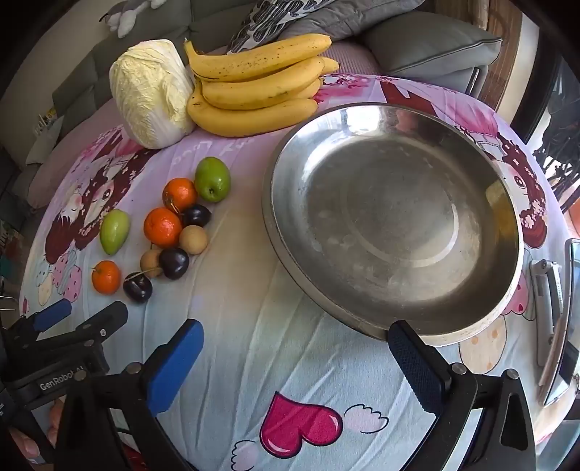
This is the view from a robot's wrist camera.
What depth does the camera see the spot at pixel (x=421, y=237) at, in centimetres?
About 16.6cm
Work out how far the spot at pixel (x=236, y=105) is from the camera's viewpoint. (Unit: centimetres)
About 21.4cm
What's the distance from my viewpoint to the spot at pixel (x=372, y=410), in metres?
About 0.116m
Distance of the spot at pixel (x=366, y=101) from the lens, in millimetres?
About 252mm
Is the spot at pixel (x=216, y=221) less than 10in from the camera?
Yes
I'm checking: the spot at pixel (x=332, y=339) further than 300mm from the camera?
No
